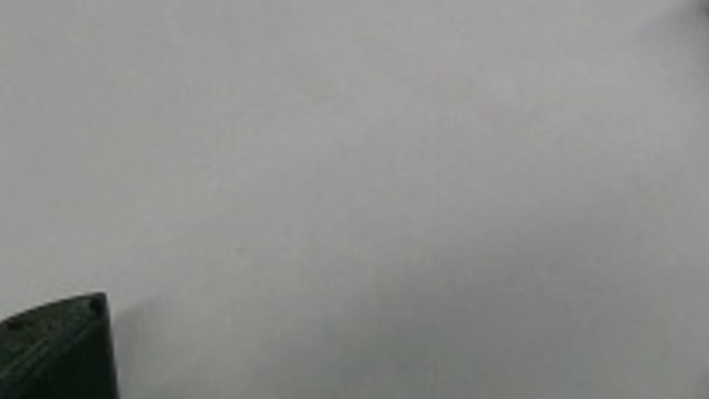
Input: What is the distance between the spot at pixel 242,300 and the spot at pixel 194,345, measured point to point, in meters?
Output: 0.009 m
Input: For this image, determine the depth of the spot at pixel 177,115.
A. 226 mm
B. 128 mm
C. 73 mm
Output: B
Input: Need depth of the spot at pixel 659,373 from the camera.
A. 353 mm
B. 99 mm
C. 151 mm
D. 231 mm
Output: B
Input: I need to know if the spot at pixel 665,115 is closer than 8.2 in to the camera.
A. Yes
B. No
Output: A
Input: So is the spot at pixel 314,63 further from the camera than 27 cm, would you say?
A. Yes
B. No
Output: B
